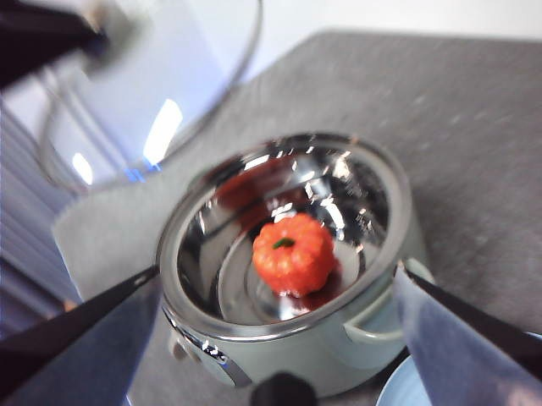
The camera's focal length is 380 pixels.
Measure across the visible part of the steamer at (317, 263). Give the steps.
Real size ≈ 21.5 cm
Edge pixels: (165, 302), (421, 237)
Size in the image = √((421 - 165)² + (302 - 237)²) = 264 px
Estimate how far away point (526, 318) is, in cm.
33.7
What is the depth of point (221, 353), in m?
0.29
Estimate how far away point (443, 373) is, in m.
0.10
